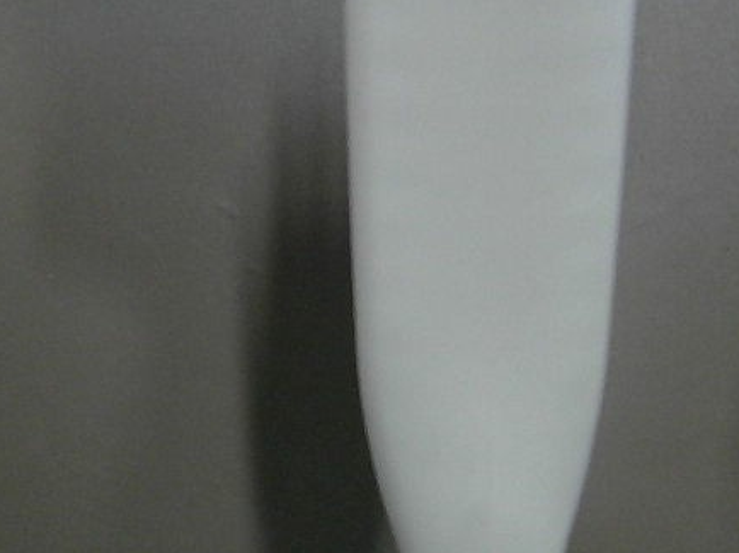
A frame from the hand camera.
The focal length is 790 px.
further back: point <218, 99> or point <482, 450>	Point <218, 99>.
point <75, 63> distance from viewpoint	0.264 meters.
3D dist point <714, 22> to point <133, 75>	0.190 meters.
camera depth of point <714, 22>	0.247 meters.
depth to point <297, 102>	0.260 meters.
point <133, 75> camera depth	0.263 meters.
